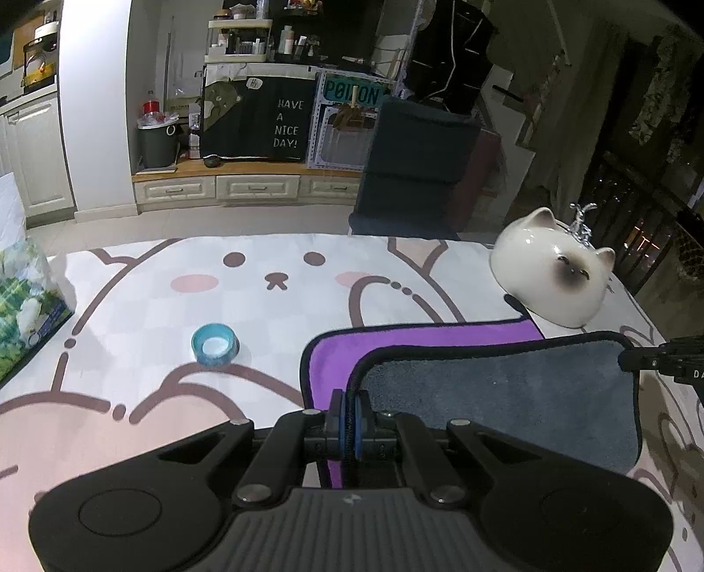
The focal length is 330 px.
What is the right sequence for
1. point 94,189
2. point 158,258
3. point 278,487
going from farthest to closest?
point 94,189
point 158,258
point 278,487

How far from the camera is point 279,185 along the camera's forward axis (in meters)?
1.729

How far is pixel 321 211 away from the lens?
1.873 m

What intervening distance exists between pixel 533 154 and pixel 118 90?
2.639 meters

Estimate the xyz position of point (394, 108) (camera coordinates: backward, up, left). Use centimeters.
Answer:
(-80.2, 61.9, -12.7)

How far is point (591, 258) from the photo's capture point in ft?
1.079

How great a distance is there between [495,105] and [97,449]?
7.466 feet

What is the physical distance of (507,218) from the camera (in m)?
2.335

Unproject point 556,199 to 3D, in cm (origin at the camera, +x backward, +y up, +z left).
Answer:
(-237.7, 108.7, -183.3)

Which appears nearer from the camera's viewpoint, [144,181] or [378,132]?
[378,132]

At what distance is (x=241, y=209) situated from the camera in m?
1.751

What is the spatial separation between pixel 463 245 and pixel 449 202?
0.792 m

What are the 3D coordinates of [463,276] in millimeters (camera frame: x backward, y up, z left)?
(-399, 57, -143)

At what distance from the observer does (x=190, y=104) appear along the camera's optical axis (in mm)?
1444

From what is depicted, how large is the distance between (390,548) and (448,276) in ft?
1.236

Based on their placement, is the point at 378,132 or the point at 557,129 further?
the point at 557,129

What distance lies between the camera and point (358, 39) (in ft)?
4.856

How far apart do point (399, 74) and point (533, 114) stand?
3.375 ft

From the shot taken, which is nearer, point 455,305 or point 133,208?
point 455,305

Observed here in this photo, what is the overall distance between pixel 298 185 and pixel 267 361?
5.649ft

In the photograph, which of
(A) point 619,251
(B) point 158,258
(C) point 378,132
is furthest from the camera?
(A) point 619,251

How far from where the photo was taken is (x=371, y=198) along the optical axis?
1031 millimetres

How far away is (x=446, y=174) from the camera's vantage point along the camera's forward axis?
1.037 m
